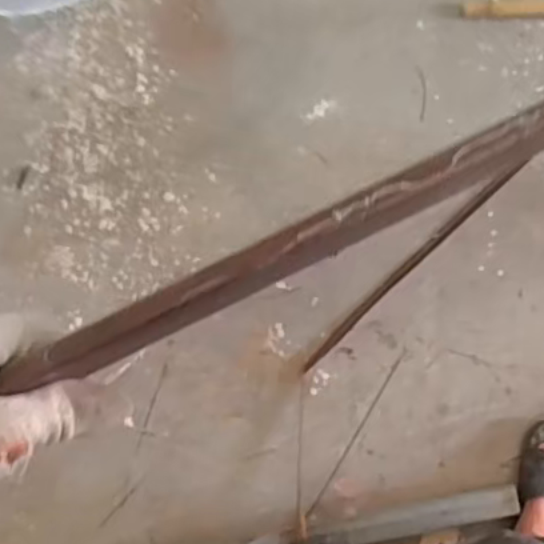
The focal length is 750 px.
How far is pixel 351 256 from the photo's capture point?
1.274m

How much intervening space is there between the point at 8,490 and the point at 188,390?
34.4cm

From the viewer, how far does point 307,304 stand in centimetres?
127.8

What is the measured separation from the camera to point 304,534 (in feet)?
3.811

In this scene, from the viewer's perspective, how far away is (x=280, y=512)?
46.59 inches

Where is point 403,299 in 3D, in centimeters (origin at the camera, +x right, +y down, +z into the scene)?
(22.4, 4.8, 125.4)

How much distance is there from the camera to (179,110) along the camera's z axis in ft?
4.515

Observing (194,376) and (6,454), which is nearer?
(6,454)

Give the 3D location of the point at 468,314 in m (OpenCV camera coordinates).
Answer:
(0.331, 0.071, 1.227)

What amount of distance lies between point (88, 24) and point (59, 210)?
1.058 feet

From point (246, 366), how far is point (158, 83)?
0.514 metres

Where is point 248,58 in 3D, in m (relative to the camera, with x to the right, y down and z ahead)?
(-0.030, -0.352, 1.332)

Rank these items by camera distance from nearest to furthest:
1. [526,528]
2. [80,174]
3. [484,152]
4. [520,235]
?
[484,152]
[526,528]
[520,235]
[80,174]

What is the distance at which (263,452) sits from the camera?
4.031ft

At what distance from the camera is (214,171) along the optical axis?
4.366 feet

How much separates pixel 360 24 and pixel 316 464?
2.416 feet

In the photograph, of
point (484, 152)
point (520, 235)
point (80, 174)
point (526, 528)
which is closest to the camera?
point (484, 152)

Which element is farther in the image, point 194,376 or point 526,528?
point 194,376

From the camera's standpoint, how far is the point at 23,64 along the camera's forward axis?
4.683 feet

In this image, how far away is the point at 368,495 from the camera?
1.200 m

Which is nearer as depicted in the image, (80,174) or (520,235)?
(520,235)

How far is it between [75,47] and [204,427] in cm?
69.1

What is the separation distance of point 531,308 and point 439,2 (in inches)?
21.23
